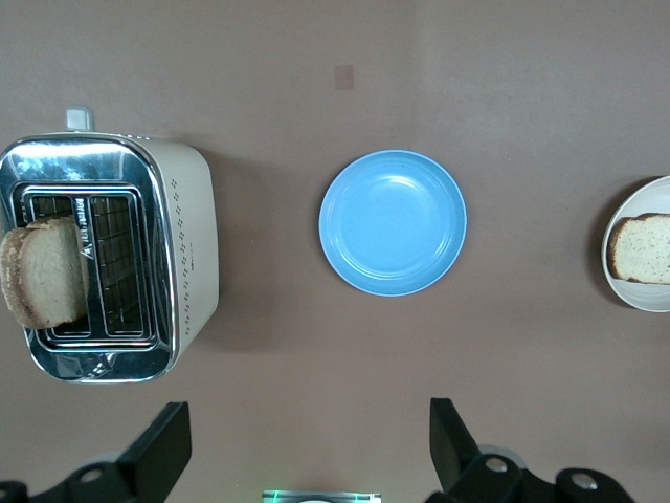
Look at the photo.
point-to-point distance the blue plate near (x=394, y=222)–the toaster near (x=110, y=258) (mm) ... 347
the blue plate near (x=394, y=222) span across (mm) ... 200
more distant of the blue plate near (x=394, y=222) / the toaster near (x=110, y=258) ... blue plate
